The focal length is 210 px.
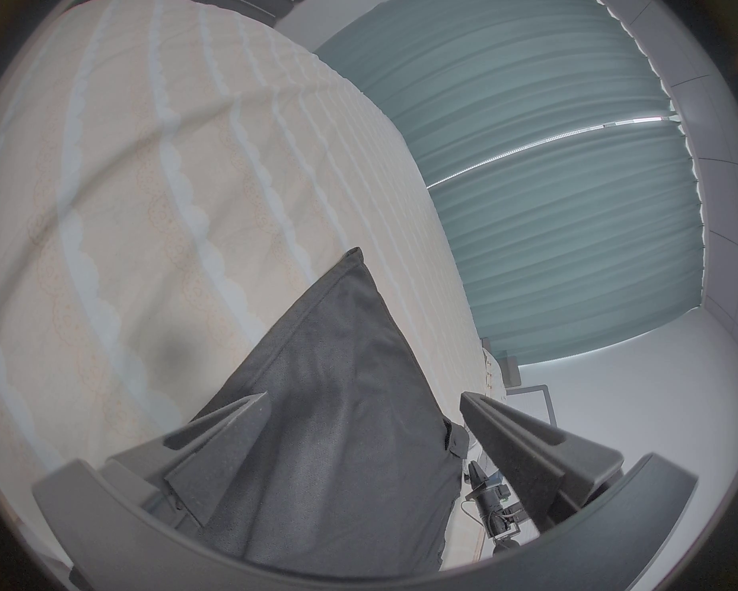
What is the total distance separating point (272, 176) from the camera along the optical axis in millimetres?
170

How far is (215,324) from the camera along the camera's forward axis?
108mm

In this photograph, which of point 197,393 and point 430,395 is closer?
point 197,393

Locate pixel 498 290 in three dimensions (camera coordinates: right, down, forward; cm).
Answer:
(99.3, -4.2, 143.6)

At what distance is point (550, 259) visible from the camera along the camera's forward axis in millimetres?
1179

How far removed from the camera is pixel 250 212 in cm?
14.4

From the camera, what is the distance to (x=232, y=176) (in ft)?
0.43

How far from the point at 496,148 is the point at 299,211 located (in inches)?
60.08

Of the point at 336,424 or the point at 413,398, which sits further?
the point at 413,398

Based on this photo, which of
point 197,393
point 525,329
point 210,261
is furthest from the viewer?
point 525,329

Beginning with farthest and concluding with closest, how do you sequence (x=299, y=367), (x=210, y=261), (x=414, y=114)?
1. (x=414, y=114)
2. (x=299, y=367)
3. (x=210, y=261)

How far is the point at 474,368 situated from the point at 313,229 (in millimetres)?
964

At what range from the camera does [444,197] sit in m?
1.34

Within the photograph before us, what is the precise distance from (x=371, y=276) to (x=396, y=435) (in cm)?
20.9

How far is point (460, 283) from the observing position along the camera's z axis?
1.13 m

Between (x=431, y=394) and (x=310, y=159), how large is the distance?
40.8 centimetres

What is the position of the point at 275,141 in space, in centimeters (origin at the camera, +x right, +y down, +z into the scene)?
(-10.1, -16.8, 18.0)

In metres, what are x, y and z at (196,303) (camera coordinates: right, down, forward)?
(-0.103, 0.005, 0.100)

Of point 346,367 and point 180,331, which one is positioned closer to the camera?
point 180,331

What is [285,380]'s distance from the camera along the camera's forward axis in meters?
0.13

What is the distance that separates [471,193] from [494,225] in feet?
0.90

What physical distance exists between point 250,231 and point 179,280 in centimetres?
6.6

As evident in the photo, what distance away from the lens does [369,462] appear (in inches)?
6.88
